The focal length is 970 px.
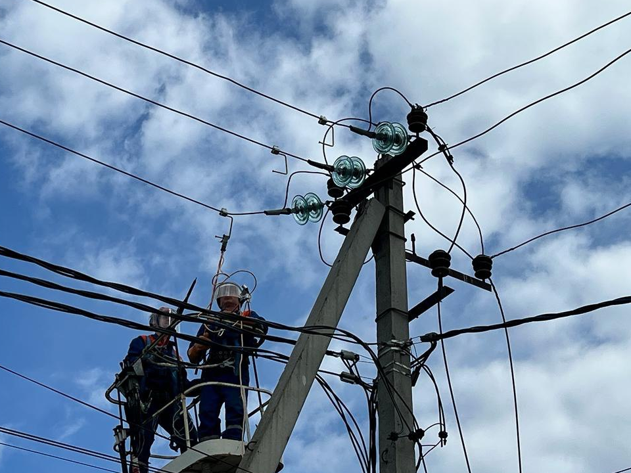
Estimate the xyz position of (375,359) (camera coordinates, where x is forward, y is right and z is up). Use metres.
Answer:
(8.62, 0.53, -1.09)

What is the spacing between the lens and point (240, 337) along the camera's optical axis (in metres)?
10.6

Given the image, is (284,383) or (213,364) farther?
(213,364)

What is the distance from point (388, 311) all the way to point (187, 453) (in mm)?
2851

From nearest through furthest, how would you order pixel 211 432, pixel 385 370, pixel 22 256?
1. pixel 22 256
2. pixel 385 370
3. pixel 211 432

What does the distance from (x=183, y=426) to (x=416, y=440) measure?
3.66m

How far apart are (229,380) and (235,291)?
1.09 meters

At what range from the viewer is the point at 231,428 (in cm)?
1037

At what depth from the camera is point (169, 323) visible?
37.7 ft

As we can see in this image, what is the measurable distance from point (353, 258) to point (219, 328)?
2.27 metres

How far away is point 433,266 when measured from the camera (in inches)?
370

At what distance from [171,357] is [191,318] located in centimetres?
296

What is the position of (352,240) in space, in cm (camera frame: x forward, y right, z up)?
(912, 35, -4)

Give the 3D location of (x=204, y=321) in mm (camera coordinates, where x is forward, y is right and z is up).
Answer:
(8164, -928, -713)

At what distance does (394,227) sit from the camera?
9383 mm

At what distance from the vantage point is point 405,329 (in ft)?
29.3

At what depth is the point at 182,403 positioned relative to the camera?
10.6 metres

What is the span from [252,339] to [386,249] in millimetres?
2059

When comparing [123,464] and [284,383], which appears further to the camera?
[123,464]

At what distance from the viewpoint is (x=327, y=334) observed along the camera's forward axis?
28.1ft

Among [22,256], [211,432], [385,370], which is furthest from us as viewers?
[211,432]

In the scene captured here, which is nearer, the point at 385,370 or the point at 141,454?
the point at 385,370

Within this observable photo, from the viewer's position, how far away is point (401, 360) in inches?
343
